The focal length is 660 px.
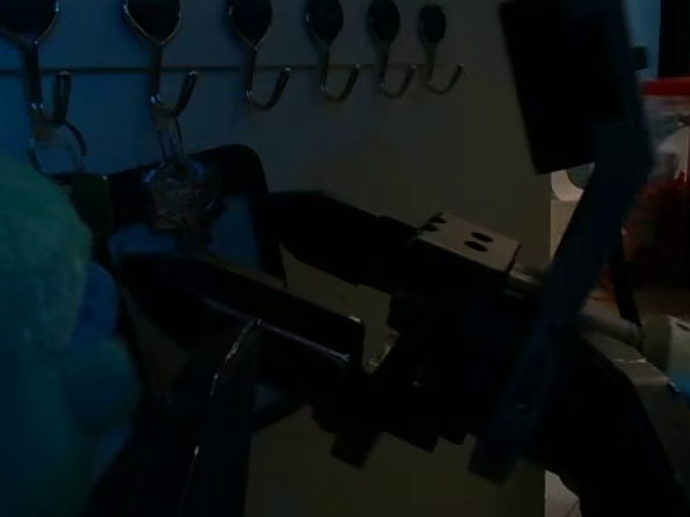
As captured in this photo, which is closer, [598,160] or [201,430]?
[201,430]

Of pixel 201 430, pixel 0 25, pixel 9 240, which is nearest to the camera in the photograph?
pixel 201 430

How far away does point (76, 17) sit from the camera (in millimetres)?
175

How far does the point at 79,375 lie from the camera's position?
128 millimetres

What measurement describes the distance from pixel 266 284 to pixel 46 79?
0.259 feet

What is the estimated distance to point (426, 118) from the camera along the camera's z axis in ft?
1.046

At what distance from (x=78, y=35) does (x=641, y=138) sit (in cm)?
14.3

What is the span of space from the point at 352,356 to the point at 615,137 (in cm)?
8.5

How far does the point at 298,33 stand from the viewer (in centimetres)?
24.6

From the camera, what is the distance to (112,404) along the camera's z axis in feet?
0.442

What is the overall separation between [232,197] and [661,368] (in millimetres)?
140

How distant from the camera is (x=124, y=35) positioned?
0.187 meters

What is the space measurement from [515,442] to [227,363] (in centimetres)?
9.3

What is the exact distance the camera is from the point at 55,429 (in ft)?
0.396

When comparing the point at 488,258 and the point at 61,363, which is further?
the point at 488,258

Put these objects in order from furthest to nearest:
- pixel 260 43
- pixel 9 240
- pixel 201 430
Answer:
pixel 260 43
pixel 9 240
pixel 201 430

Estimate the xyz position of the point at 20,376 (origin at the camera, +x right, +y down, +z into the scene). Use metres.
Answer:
(-0.057, 0.021, 0.115)

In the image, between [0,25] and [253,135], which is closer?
[0,25]

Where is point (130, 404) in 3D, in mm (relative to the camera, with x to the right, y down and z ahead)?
(-46, 32, 142)

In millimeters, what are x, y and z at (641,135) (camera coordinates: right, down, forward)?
(62, -26, 135)

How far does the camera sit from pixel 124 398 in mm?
139

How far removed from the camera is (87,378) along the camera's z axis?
12.9 centimetres

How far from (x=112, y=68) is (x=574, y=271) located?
136 mm
